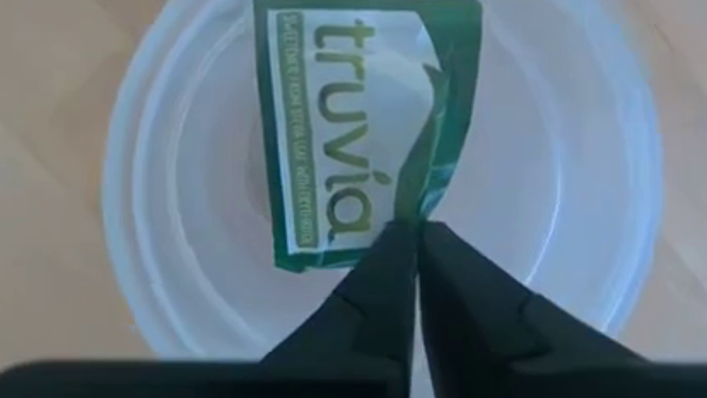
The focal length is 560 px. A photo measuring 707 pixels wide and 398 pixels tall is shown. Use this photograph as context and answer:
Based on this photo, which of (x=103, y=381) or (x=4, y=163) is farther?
(x=4, y=163)

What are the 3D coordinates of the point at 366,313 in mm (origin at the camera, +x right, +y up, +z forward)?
(2, -14, 71)

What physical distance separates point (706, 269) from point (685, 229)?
0.019 meters

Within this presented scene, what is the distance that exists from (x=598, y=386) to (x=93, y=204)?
166mm

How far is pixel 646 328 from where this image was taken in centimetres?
21.8

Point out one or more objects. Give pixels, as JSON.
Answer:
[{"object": "small clear round cup", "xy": [557, 117]}]

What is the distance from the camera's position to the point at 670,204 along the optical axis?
8.39 inches

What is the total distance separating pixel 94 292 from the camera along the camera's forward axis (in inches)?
7.03

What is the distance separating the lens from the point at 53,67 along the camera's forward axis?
0.168 metres

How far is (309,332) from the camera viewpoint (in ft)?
0.218

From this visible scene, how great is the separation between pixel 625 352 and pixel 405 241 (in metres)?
0.042

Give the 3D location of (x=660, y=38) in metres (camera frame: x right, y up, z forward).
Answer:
(0.115, 0.060, 0.205)

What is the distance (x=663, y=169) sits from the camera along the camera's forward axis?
211 mm

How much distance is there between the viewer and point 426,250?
3.73 inches

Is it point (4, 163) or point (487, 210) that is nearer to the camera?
point (4, 163)

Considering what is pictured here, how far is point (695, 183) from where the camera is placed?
8.44 inches

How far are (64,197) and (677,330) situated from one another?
0.749 feet
